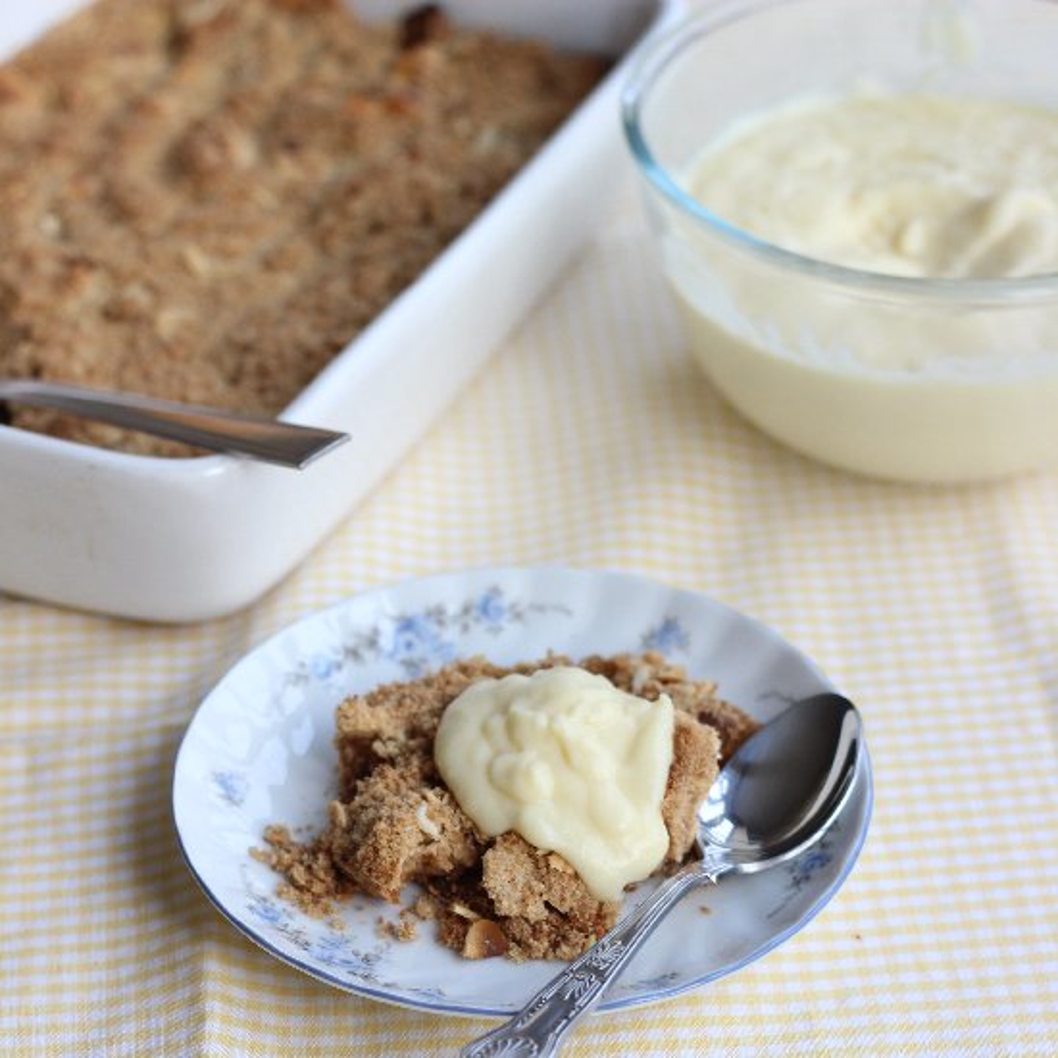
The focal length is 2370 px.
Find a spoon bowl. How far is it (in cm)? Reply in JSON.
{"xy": [781, 785], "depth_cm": 54.6}
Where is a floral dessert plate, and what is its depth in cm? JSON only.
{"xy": [416, 637], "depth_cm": 59.9}
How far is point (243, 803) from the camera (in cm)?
55.1
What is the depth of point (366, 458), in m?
0.652
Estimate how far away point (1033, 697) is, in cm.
60.4
